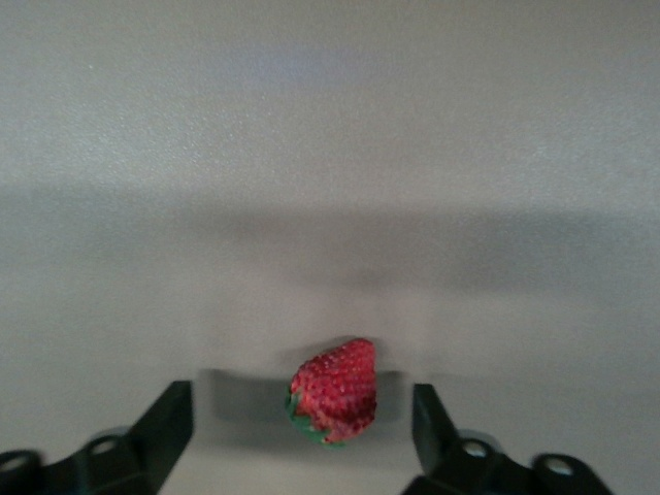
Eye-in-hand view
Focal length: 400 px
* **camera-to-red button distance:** Not in the image
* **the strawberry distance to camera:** 13.1 cm
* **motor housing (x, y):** Not in this picture
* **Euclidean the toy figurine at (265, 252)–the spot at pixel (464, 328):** Toy figurine not visible
